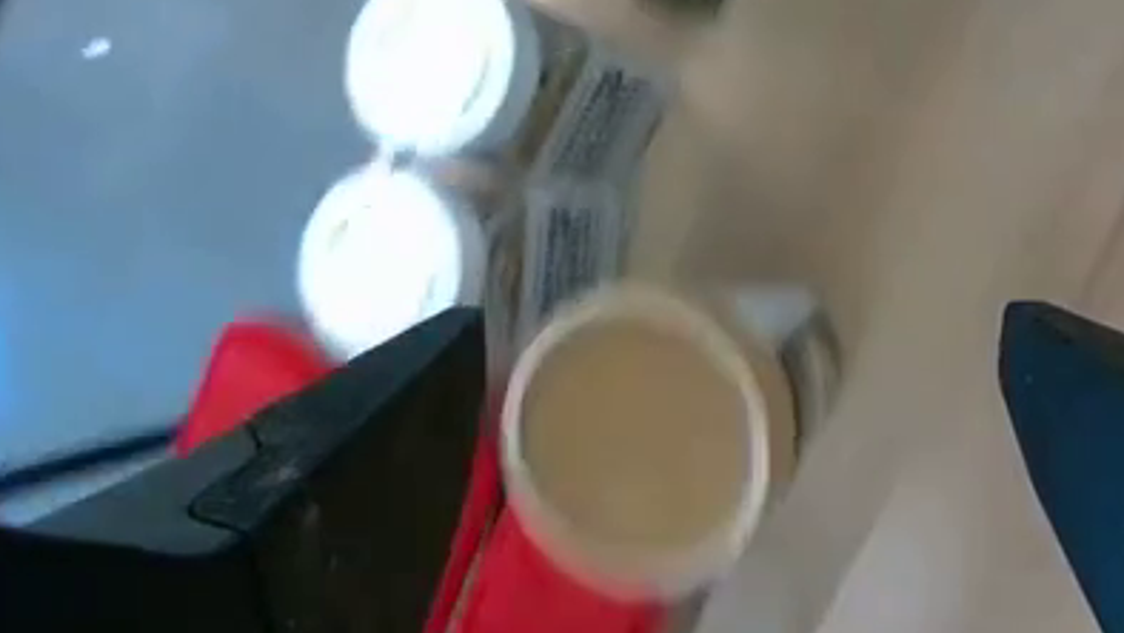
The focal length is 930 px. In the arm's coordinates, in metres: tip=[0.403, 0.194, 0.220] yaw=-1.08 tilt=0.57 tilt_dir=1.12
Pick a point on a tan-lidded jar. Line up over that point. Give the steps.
Tan-lidded jar: pixel (640, 446)
Spot straight below the gripper: (899, 300)
Gap right in the image ≈ -0.040 m
Gap up in the image ≈ -0.025 m
Image right, in the arm's axes = (cos(yaw), sin(yaw)) = (cos(-1.08), sin(-1.08)) = (0.471, -0.882)
Image up, in the arm's axes = (-sin(yaw), cos(yaw)) = (0.882, 0.471)
Move = gap right * image right + gap up * image up = -0.040 * (0.471, -0.882) + (-0.025) * (0.882, 0.471) = (-0.041, 0.024) m
New position = tip + move = (0.403, 0.194) + (-0.041, 0.024) = (0.362, 0.218) m
Distance to move = sqrt((-0.041)^2 + 0.024^2) = 0.048 m
Lined up to begin with (within 0.02 m)? 0.048 >= 0.02, so no
